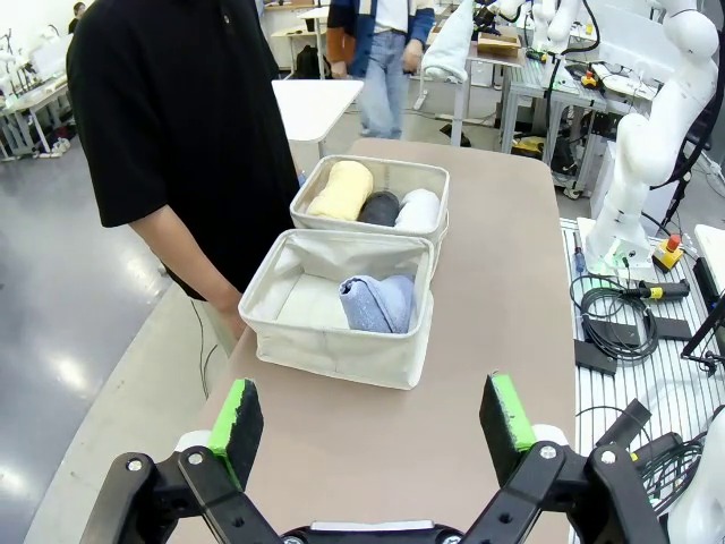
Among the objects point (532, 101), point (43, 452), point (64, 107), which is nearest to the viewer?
point (43, 452)

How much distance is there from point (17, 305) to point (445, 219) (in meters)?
2.722

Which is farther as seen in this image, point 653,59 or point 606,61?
point 606,61

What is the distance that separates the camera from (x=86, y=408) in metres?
1.544

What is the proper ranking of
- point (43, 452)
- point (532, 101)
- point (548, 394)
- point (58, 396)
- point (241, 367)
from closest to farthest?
point (548, 394) < point (241, 367) < point (43, 452) < point (58, 396) < point (532, 101)

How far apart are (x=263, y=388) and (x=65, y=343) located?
6.122ft

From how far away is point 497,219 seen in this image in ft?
3.035

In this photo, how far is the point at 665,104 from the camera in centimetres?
69.3

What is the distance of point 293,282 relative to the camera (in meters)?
0.791

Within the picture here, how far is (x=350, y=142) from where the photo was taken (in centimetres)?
317.1

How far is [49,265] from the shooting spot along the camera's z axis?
225.6cm

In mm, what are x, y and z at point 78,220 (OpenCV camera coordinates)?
(-2151, -428, 2594)

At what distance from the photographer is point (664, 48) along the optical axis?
1677 millimetres

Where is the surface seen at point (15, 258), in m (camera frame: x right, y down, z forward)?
(-2.649, -0.135, 2.341)

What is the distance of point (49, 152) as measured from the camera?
11.450ft

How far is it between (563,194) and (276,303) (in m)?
2.211

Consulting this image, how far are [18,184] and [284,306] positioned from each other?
439.9 centimetres

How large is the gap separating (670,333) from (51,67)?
5.324 metres

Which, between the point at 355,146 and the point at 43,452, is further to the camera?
the point at 43,452

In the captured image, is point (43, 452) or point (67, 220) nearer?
point (43, 452)

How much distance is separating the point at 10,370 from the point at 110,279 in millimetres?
852

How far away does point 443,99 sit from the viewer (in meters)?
3.657

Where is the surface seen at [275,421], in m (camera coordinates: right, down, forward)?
(-0.132, 0.225, 0.604)
